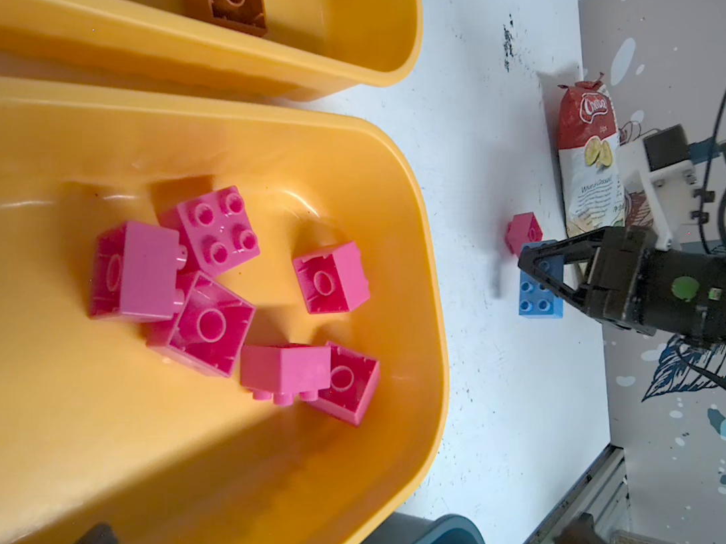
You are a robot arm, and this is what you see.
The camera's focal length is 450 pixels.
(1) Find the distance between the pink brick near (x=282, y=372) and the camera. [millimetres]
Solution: 200
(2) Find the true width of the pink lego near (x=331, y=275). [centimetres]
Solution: 3.7
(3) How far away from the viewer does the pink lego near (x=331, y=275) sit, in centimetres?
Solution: 23.8
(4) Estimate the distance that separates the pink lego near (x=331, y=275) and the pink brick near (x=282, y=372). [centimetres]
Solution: 6.0
